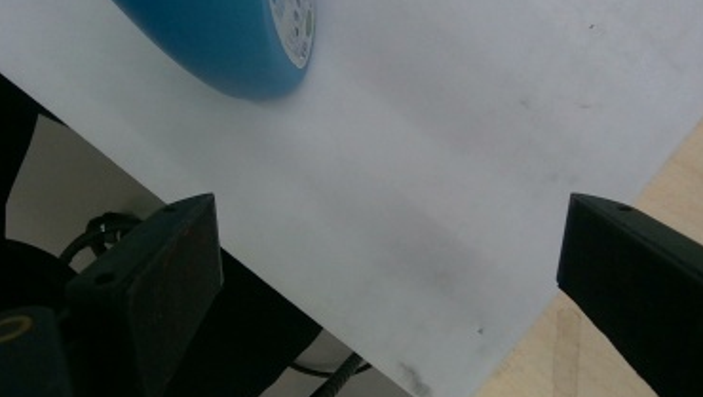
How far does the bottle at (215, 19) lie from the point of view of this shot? Close to 10.9 cm.
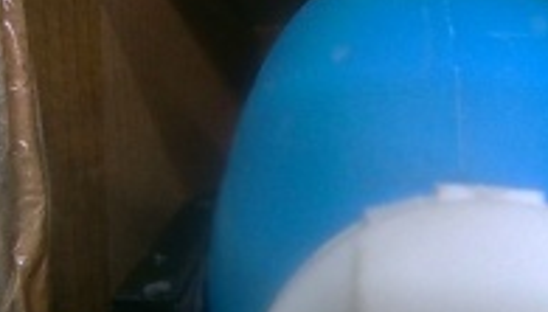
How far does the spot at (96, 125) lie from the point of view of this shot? Close to 9.8 cm.
